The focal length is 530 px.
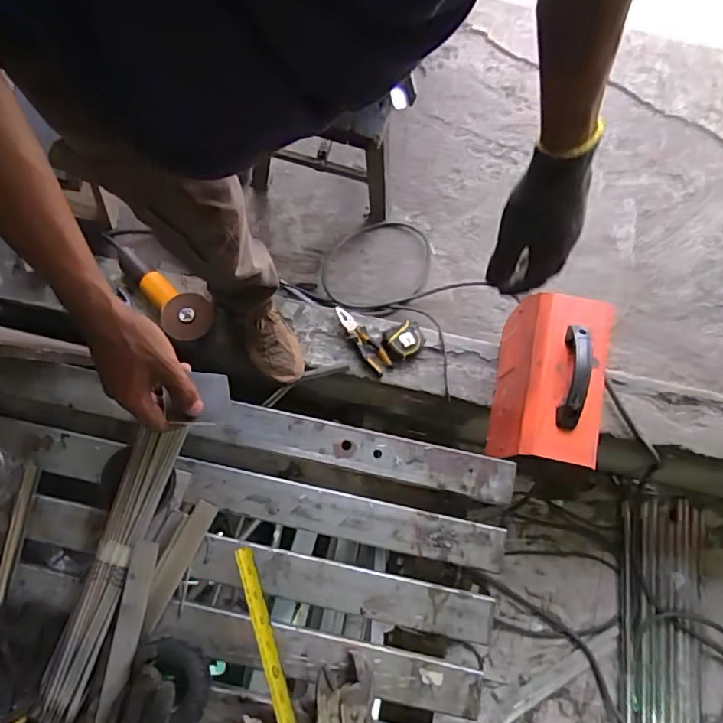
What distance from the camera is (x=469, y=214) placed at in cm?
139.5

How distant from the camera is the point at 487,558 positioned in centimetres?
57.2

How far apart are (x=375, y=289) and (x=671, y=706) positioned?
4.312 ft

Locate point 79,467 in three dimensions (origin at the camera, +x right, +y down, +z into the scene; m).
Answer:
(-0.322, 0.123, 0.561)

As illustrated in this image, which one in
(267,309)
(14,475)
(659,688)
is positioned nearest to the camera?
(14,475)

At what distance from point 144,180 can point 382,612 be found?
1.773 ft

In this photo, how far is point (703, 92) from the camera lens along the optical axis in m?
1.606

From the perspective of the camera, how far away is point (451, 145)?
1.471m

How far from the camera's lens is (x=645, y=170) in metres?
1.500

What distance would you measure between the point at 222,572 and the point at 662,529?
1343 mm

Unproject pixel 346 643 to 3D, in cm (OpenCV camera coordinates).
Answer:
(-1.7, 30.2, 53.0)

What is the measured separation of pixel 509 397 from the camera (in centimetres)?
105.4

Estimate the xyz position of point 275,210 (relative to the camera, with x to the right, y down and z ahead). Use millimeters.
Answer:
(-227, -374, 1382)

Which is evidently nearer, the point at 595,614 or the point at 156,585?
the point at 156,585

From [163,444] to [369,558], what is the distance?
781mm

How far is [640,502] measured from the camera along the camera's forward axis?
4.835 feet

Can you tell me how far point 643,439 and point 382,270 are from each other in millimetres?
693

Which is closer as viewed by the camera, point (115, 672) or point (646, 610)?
point (115, 672)

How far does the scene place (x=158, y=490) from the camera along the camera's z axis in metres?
0.537

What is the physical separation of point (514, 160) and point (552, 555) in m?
1.056

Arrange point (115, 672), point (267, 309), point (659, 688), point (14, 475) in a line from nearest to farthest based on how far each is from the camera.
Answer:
point (115, 672) < point (14, 475) < point (267, 309) < point (659, 688)

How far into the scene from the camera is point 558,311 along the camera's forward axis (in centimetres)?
99.8
